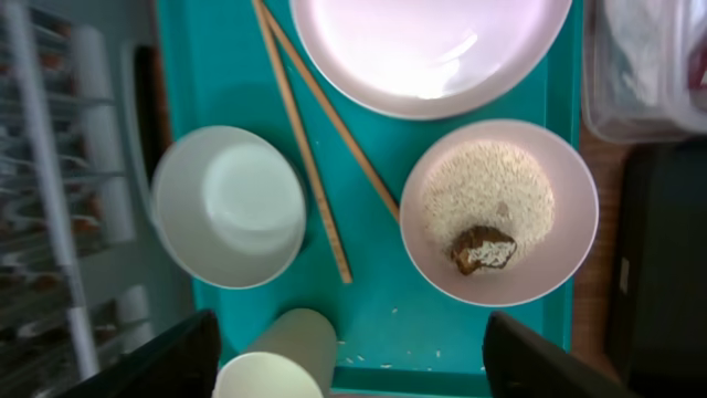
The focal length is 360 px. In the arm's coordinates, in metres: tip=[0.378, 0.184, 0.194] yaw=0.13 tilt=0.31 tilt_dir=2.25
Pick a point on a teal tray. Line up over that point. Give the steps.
Teal tray: at (222, 87)
Where the gripper would land: (391, 203)
Gap right in the picture ≈ -0.141 m
Gap up in the picture ≈ 0.090 m
Picture right, in the arm's axes = (cos(yaw), sin(yaw)) = (cos(0.13), sin(0.13)) = (0.992, 0.130)
Picture up, in the arm's axes = (-sin(yaw), cos(yaw)) = (-0.130, 0.992)
Move = gap right × picture right + gap up × picture up = -0.141 × (0.992, 0.130) + 0.090 × (-0.130, 0.992) = (-0.152, 0.071) m
Goal = tip + move = (0.378, 0.184) + (-0.152, 0.071) = (0.226, 0.255) m
Distance to move = √((-0.152)² + 0.071²) = 0.168 m
Lined up before moving (within 0.02 m)? 0.168 ≥ 0.02, so no
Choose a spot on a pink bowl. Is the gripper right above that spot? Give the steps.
Pink bowl: at (509, 287)
Where the gripper would land: (391, 203)
Gap right in the picture ≈ 0.084 m
Gap up in the picture ≈ -0.051 m
Picture right, in the arm's axes = (cos(yaw), sin(yaw)) = (cos(0.13), sin(0.13)) = (0.992, 0.130)
Picture up, in the arm's axes = (-sin(yaw), cos(yaw)) = (-0.130, 0.992)
Move = gap right × picture right + gap up × picture up = 0.084 × (0.992, 0.130) + (-0.051) × (-0.130, 0.992) = (0.090, -0.040) m
Goal = tip + move = (0.378, 0.184) + (0.090, -0.040) = (0.468, 0.144) m
Distance to move = √(0.090² + (-0.040)²) = 0.098 m
Lined up (within 0.02 m)? 0.098 ≥ 0.02, so no
